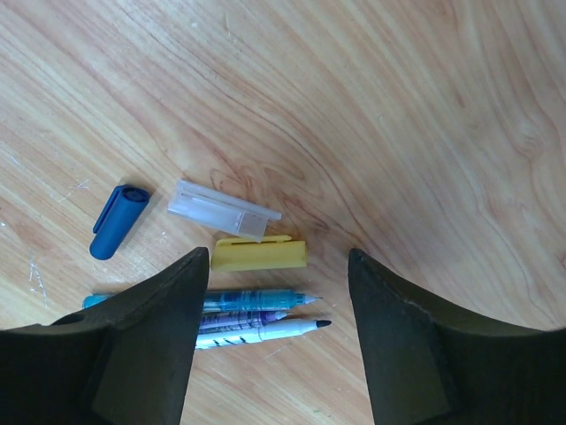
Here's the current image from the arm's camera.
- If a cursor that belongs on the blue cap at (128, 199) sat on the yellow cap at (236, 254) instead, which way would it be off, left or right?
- Right
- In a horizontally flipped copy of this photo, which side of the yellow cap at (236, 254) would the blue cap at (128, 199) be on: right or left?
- Right
